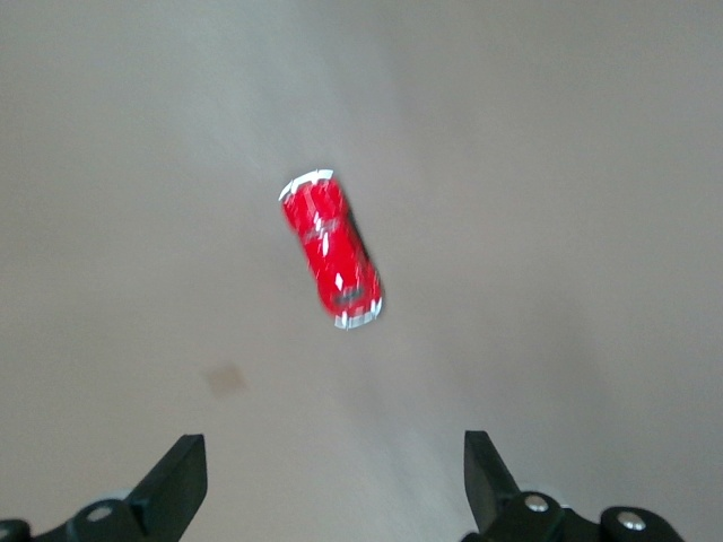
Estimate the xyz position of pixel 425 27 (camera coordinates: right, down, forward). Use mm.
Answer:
(46, -189, 331)

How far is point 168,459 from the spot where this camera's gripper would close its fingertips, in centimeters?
5.9

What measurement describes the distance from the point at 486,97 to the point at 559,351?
0.206m

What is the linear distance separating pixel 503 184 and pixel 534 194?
0.084 feet

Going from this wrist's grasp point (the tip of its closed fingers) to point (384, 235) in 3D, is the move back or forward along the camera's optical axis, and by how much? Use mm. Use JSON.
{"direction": "forward", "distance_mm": 180}

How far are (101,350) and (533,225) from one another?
36.6 cm

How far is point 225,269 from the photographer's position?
352mm

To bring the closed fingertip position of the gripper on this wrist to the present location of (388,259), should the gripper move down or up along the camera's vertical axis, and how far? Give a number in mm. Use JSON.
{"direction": "up", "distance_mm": 75}

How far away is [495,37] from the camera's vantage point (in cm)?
33.0

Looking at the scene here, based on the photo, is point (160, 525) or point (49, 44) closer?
point (160, 525)

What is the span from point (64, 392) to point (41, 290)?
87 mm

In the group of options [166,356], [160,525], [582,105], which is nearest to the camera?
[160,525]

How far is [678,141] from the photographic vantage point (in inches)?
13.01

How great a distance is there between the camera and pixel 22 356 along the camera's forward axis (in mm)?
364

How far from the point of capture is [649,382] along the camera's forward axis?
34.5cm

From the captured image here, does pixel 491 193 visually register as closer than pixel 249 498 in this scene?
Yes

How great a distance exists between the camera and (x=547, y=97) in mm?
332

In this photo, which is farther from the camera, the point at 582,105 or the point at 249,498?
the point at 249,498

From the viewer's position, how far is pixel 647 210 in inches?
13.18

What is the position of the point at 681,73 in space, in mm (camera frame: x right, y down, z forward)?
(238, -152, 327)

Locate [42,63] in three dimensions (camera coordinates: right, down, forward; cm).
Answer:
(-25.6, -16.9, 34.6)

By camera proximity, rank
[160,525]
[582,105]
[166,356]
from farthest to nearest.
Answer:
[166,356] > [582,105] > [160,525]

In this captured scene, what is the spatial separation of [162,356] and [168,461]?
0.255m

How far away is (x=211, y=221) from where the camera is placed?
1.146 ft

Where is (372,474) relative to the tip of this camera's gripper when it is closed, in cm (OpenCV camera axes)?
(1.6, 10.2, 19.5)

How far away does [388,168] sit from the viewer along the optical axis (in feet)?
1.118

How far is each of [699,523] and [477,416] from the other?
0.199 meters
